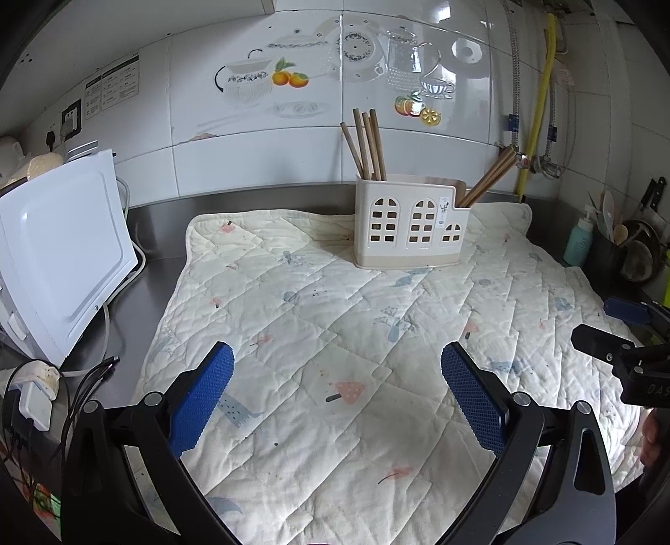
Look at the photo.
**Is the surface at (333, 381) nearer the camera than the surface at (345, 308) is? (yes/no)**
yes

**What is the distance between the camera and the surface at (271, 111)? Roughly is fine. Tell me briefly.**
The distance between the lens and the surface at (271, 111) is 385 mm.

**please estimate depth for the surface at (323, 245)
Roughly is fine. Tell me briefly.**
From the viewpoint of this photo, the surface at (323, 245) is 476 mm away.

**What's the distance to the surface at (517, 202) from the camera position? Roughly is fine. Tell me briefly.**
The surface at (517, 202) has a depth from the camera of 510 mm.

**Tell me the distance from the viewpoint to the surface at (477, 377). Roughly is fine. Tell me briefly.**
Measured from the camera, the surface at (477, 377) is 78 mm away.

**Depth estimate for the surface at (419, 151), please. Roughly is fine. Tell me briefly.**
In camera coordinates, the surface at (419, 151) has a depth of 456 mm.

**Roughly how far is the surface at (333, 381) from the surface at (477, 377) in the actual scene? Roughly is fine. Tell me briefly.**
The estimated distance from the surface at (477, 377) to the surface at (333, 381) is 176 mm.

